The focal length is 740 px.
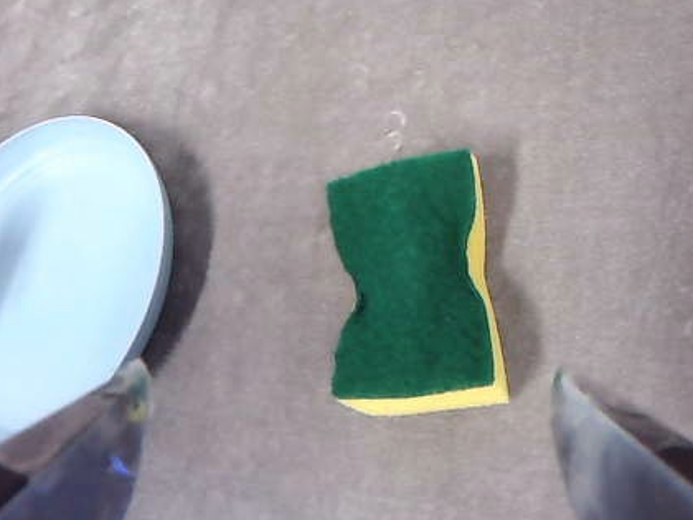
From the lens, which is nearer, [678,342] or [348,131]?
[678,342]

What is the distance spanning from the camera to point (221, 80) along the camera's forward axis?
0.433 meters

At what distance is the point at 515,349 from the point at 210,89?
0.788ft

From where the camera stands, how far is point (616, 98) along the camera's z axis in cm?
31.8

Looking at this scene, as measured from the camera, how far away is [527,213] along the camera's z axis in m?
0.321

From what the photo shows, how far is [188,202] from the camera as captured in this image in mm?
413

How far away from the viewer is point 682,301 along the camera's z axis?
0.922ft

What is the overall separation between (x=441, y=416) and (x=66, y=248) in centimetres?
25.1

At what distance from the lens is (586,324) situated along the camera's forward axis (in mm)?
295

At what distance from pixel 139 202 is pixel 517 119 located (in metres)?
0.210

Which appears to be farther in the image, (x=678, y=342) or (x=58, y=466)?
(x=678, y=342)

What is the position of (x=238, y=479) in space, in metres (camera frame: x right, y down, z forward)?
(-0.049, 0.100, 0.343)

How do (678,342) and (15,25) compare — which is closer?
(678,342)

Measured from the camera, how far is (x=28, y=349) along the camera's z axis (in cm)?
42.6

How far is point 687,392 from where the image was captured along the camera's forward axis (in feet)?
0.889

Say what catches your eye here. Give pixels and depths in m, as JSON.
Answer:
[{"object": "plate", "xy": [33, 286], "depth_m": 0.441}, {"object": "sponge", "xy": [416, 279], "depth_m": 0.296}]

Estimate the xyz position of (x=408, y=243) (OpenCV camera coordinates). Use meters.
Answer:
(0.025, -0.007, 0.302)

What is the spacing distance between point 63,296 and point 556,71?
0.293 meters
